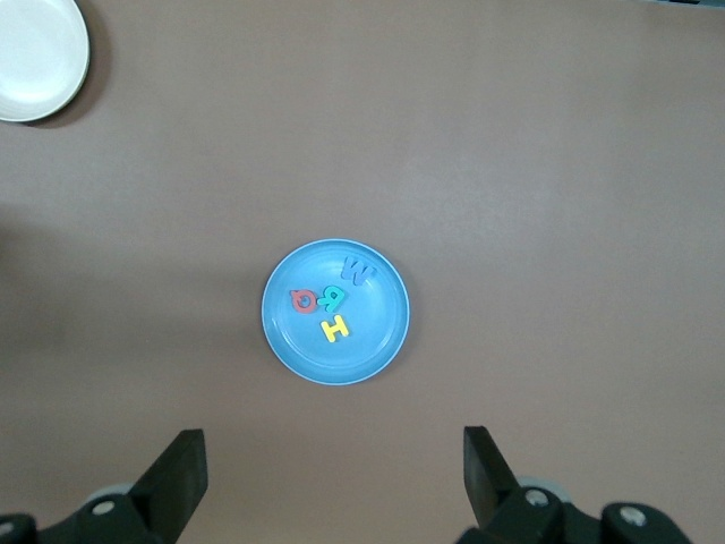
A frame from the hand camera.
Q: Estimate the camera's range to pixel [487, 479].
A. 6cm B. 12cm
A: B.
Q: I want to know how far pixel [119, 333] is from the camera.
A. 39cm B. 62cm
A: B.
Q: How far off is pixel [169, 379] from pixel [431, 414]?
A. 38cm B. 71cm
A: A.
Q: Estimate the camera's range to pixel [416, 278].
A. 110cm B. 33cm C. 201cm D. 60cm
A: D.
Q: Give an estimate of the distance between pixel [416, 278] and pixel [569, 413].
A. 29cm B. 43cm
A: A.
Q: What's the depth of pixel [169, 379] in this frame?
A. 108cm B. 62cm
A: B.
